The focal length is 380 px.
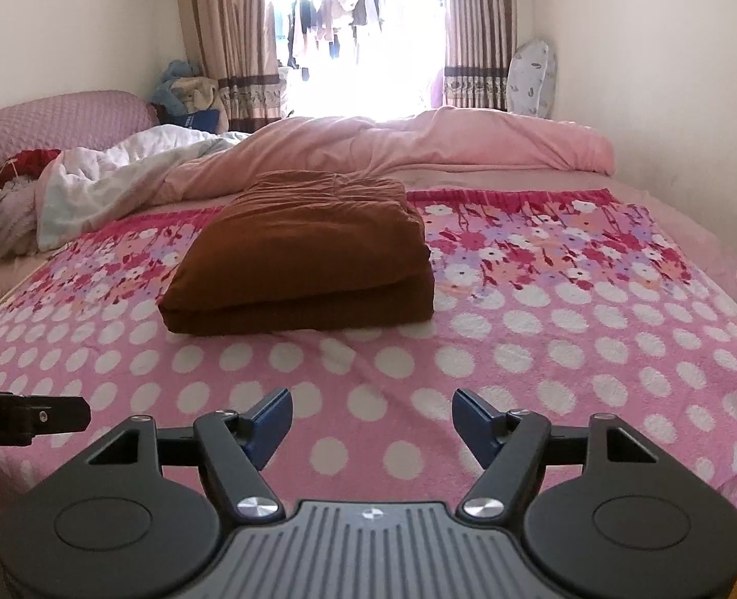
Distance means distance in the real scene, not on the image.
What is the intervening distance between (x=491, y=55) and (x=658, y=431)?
9.472ft

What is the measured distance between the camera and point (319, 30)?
2.55m

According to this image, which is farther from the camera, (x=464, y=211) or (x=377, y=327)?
(x=464, y=211)

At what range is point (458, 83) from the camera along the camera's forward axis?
2.48m

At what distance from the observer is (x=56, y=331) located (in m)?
0.41

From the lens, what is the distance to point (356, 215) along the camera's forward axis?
1.191 feet

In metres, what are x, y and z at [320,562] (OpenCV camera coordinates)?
(-0.007, 0.036, 0.045)

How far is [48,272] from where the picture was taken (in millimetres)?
581

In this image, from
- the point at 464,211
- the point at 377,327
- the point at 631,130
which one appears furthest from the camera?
the point at 631,130

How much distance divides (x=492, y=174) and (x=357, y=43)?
2.44 meters

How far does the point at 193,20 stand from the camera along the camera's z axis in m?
1.99

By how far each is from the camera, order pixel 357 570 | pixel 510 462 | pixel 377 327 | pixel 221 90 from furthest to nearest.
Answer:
pixel 221 90, pixel 377 327, pixel 510 462, pixel 357 570

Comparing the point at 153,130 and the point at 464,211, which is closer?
the point at 464,211

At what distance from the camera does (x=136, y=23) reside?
1.67 meters

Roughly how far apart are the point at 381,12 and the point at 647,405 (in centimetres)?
318.7

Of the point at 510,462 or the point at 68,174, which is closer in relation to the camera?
the point at 510,462

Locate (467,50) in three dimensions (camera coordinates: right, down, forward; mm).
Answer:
(701, -1793, 2342)

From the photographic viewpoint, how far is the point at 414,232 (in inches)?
13.97

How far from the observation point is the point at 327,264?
0.36m

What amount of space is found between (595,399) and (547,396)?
0.144 ft

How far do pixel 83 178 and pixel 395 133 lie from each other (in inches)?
36.58

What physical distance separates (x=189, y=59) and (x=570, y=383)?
2949 mm

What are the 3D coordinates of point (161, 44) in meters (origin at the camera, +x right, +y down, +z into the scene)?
(-1.408, -1.747, 1.972)
